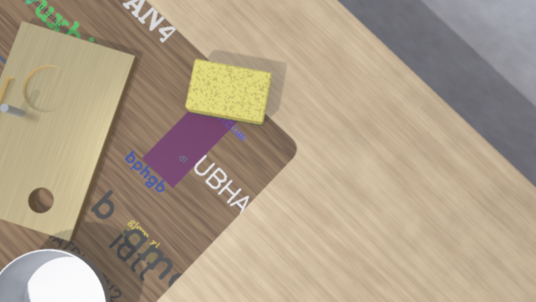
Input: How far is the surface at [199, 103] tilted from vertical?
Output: About 90 degrees.
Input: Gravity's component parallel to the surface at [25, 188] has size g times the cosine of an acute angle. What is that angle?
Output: About 90 degrees.
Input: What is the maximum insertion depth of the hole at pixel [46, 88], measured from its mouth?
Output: About 5 millimetres.
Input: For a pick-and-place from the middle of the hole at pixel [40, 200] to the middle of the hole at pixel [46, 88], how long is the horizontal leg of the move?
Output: About 125 millimetres.
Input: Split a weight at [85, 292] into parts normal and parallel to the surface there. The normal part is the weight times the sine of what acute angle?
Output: About 90 degrees.
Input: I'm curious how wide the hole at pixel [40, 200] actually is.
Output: About 28 millimetres.
